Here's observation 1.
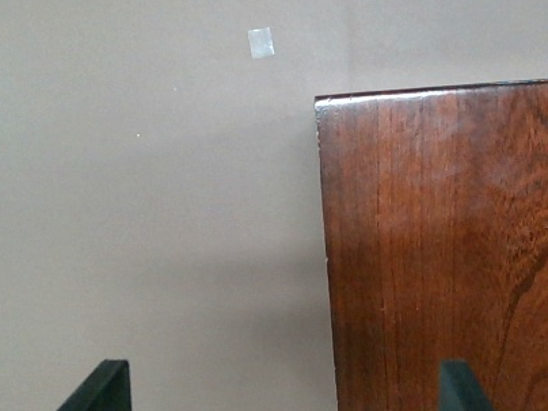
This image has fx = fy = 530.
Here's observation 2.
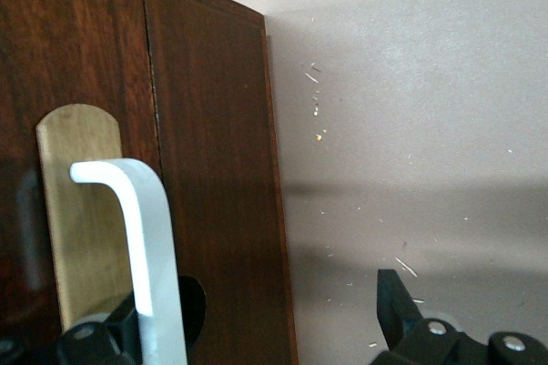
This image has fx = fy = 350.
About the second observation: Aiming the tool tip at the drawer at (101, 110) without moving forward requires 65 millimeters left and 80 millimeters up.
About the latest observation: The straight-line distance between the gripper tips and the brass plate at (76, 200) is 90 millimeters.
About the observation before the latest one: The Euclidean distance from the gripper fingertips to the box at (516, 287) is 250 millimeters.
